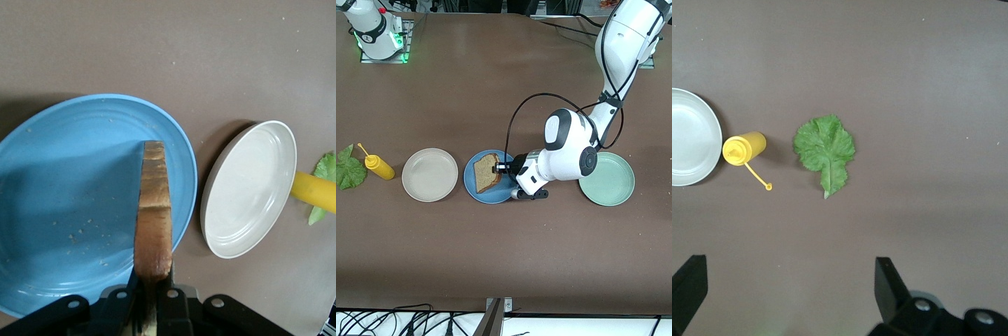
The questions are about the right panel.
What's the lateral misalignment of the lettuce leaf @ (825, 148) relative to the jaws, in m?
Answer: Right: 0.04m.
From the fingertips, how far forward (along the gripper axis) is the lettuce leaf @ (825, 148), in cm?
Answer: 42cm.
